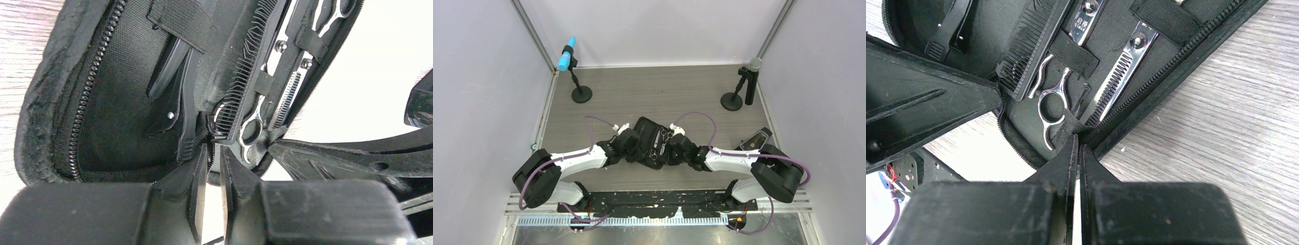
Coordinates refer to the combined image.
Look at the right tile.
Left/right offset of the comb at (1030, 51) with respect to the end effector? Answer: 3.5 cm left
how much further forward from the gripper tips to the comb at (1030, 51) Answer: 5.5 cm
